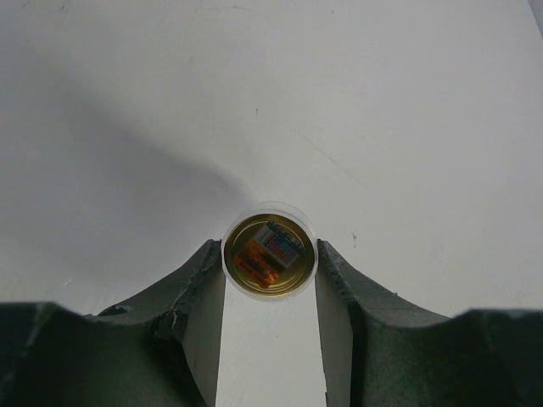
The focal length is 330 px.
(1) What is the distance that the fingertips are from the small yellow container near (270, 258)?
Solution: The small yellow container near (270, 258) is 1.5 centimeters away.
